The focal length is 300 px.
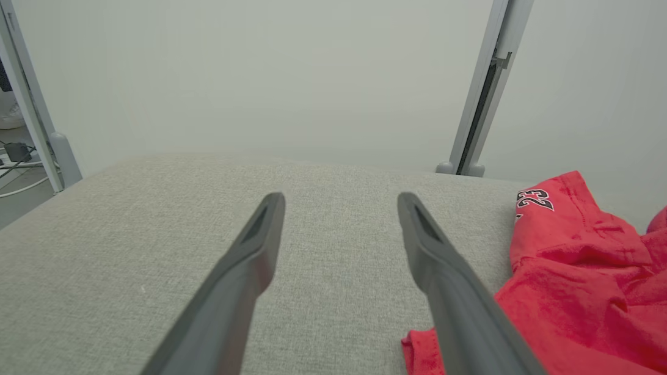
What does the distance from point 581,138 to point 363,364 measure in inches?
33.34

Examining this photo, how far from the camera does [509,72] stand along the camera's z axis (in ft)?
2.17

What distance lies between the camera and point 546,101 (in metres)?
0.68

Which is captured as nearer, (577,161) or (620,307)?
(620,307)

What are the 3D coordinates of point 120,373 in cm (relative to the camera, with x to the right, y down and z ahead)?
(-12.1, 10.5, 16.3)

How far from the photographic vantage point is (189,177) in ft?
1.23

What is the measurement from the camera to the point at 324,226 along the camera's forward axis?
0.29 meters

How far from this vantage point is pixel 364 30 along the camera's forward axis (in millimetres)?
651

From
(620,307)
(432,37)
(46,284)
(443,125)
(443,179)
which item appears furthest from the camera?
(443,125)

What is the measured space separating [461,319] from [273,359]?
0.501 ft

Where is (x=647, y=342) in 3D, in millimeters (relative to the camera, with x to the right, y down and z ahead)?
(199, 99, 162)

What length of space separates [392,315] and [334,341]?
0.150 feet

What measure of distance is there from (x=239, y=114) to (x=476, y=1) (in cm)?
59.7

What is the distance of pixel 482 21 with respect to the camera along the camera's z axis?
24.05 inches

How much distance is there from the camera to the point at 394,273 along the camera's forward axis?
237 mm

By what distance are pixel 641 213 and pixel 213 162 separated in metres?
0.58

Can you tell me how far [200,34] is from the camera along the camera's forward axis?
697 millimetres

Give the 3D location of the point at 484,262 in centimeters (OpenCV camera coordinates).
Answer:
(13.4, 6.6, 25.0)

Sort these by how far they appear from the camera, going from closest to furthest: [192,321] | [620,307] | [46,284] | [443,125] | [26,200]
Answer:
[192,321]
[620,307]
[46,284]
[443,125]
[26,200]

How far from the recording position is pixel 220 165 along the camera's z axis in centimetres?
41.5

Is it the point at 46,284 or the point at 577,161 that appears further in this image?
the point at 577,161

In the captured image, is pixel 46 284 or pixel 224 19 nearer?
pixel 46 284

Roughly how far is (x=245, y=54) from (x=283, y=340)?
68.2cm
